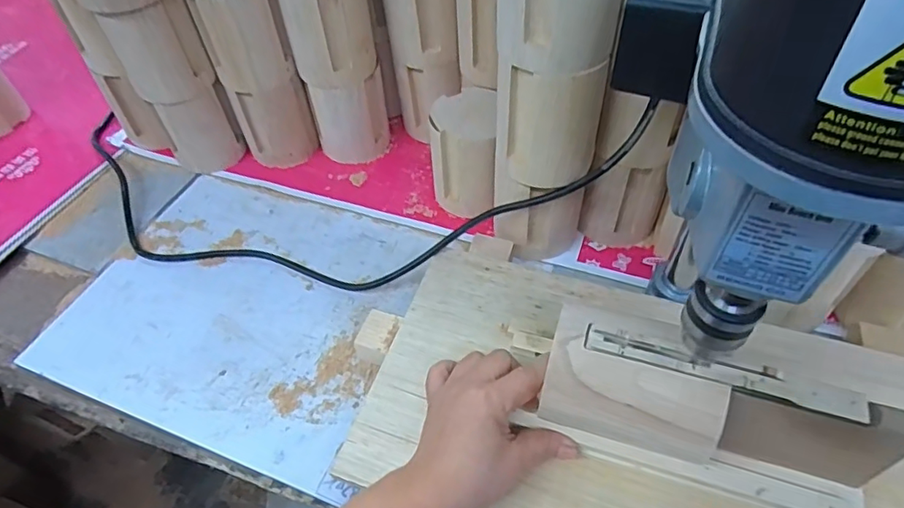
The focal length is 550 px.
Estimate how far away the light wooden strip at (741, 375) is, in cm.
31.4
